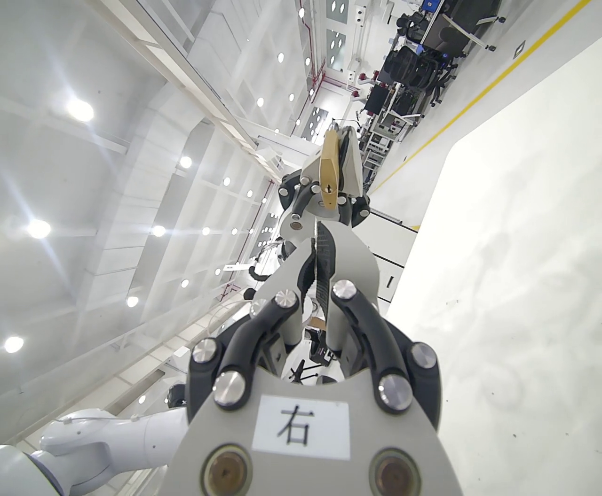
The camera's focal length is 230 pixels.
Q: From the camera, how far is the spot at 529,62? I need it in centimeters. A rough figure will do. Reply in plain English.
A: The spot at 529,62 sits 149 cm from the camera.
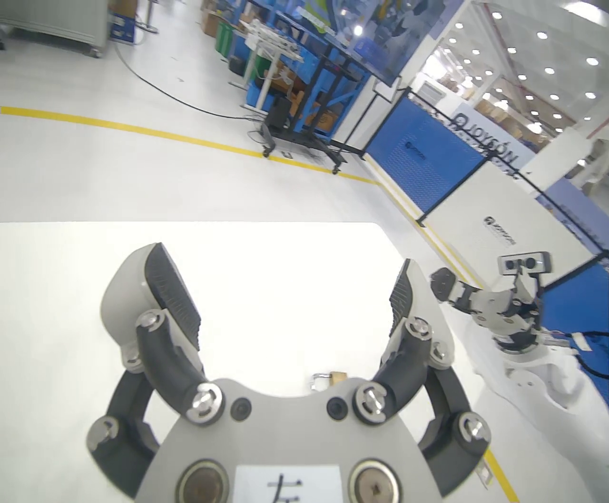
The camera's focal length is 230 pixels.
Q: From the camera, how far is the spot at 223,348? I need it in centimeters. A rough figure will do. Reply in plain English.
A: The spot at 223,348 sits 34 cm from the camera.
